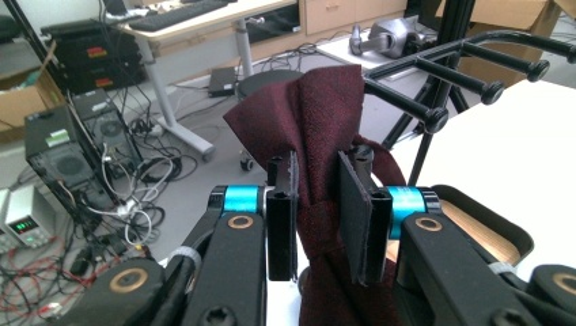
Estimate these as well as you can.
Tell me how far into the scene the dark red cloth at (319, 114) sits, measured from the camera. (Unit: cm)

11.2 centimetres, roughly.

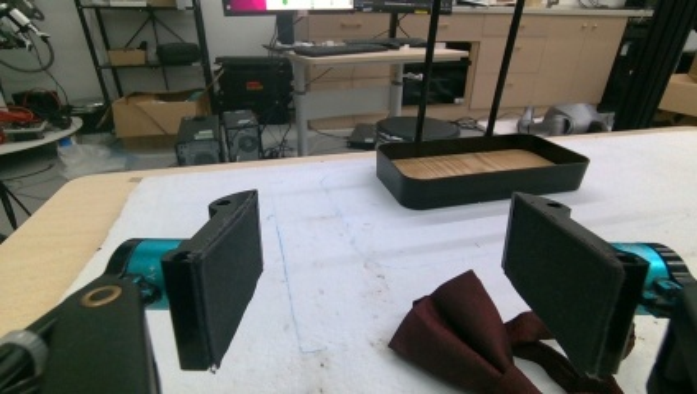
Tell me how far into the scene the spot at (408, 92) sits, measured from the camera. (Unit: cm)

273.4 centimetres, roughly.

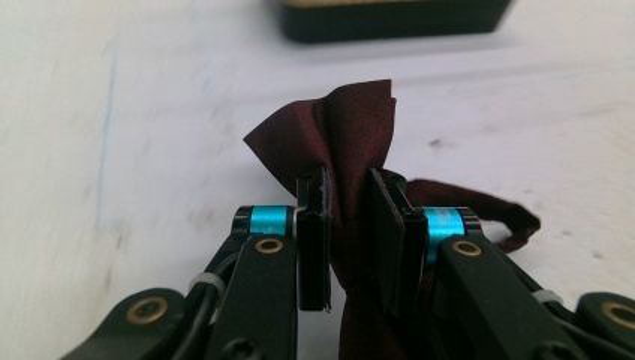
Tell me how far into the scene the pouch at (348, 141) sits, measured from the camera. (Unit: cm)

10.8 centimetres, roughly.

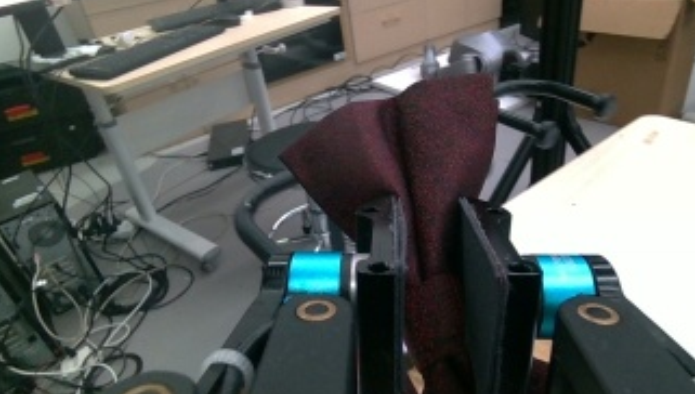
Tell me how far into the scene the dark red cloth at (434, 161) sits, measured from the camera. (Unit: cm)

11.8 centimetres, roughly.

